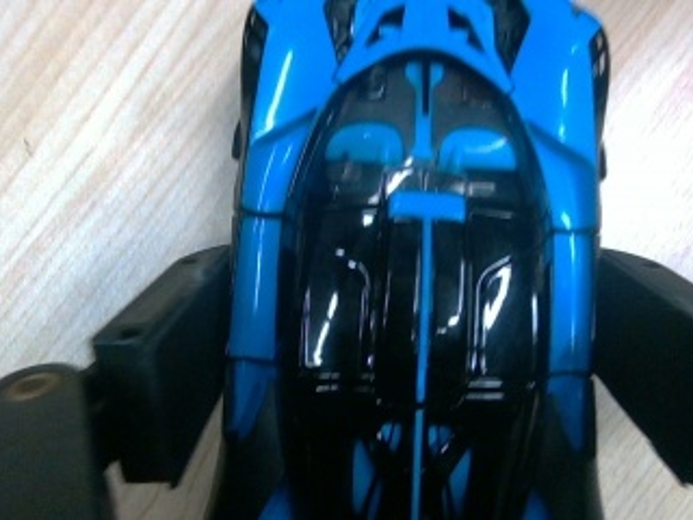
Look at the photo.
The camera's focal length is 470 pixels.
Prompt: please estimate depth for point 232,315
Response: ~75mm

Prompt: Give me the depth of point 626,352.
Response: ~75mm

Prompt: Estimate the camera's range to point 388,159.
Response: ~71mm

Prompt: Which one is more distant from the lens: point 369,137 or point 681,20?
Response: Point 681,20

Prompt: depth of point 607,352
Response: ~80mm

